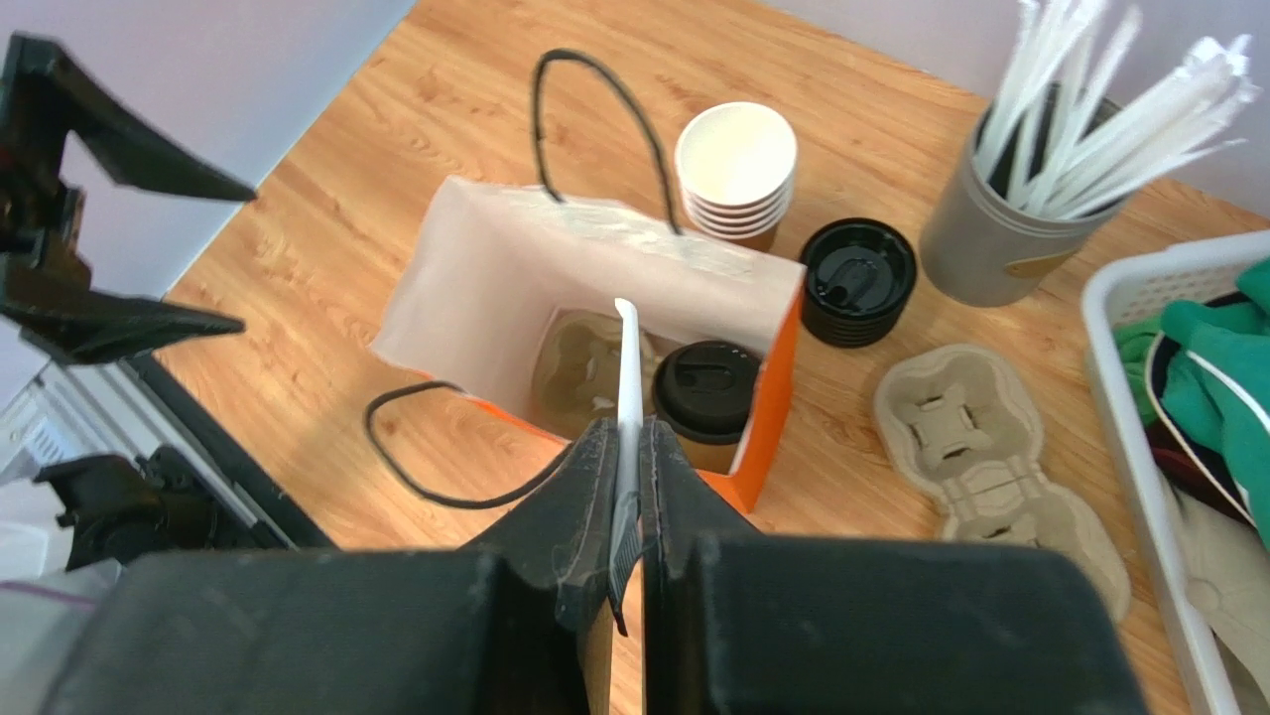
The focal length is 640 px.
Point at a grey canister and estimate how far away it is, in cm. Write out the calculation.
Position in the image: (994, 249)
Edges: (943, 192), (1063, 261)
Span in the image = sqrt((1063 - 943)**2 + (261 - 192)**2) = 138 px
True span ~ 9.5 cm
Distance from the camera = focal length * true span / span in the image = 640 * 9.5 / 138 = 44.1 cm
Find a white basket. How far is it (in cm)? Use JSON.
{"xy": [1193, 271], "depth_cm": 43.0}
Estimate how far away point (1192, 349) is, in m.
0.39
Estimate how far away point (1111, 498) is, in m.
0.49
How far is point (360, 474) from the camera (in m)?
0.63
